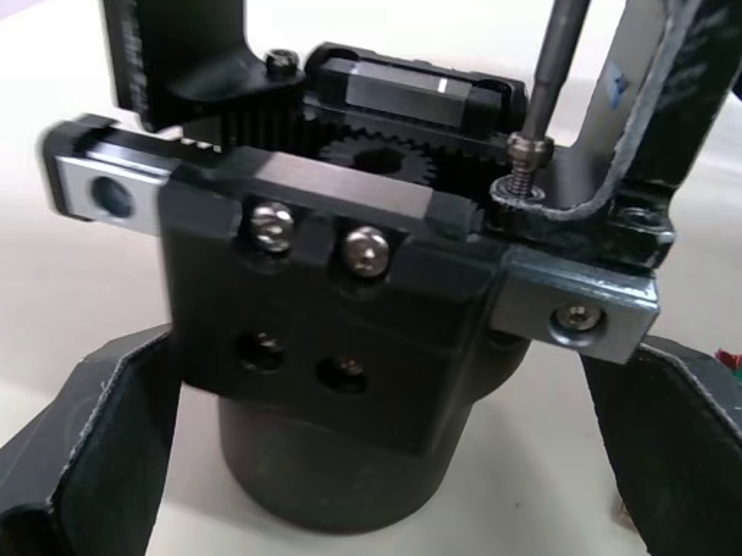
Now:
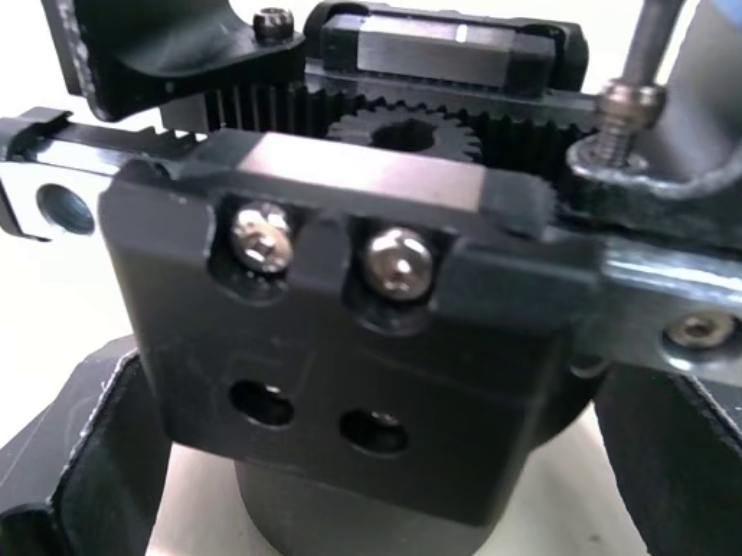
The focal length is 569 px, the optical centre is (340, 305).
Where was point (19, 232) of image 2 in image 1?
[66, 213]
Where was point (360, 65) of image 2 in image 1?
[348, 100]
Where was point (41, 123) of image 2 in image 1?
[96, 128]
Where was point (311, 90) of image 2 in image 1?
[308, 117]
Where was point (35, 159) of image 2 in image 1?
[90, 156]
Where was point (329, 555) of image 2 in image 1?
[298, 501]
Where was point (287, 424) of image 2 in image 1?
[275, 369]
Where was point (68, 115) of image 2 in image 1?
[114, 123]
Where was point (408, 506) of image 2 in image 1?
[365, 443]
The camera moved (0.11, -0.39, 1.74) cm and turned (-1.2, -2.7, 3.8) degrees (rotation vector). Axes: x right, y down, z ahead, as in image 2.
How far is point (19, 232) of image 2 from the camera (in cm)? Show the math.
Same point in image 1: (66, 213)
Lens distortion: small
Corrected for the turn = (66, 213) rotated by (1.2, 2.7, -3.8) degrees = (92, 220)
Parallax in x = 92 − 19 = 73 px
Pixels from centre = 92 − 340 = -248 px
Depth = (focal length × move right − pixels from centre × move ahead) ÷ parallax = (569 × 0.11 − (-248) × 1.74) ÷ 73 = (62.59 − (-431.52)) ÷ 73 = 494.11 ÷ 73 = 6.8 cm
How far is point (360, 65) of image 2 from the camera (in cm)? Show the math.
Same point in image 1: (348, 100)
Lens distortion: small
Corrected for the turn = (348, 100) rotated by (1.2, 2.7, -3.8) degrees = (361, 85)
Parallax in y = 85 − 65 = 20 px
Pixels from centre = 85 − 305 = -220 px
Depth = (focal length × move down − pixels from centre × move ahead) ÷ parallax = (569 × (-0.39) − (-220) × 1.74) ÷ 20 = (-221.91 − (-382.8)) ÷ 20 = 160.89 ÷ 20 = 8.0 cm
